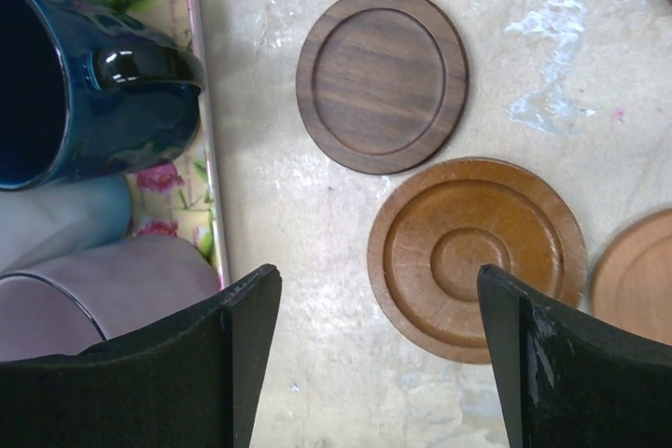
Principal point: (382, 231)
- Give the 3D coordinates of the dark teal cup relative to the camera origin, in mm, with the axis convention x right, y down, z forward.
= (-117, -59, 160)
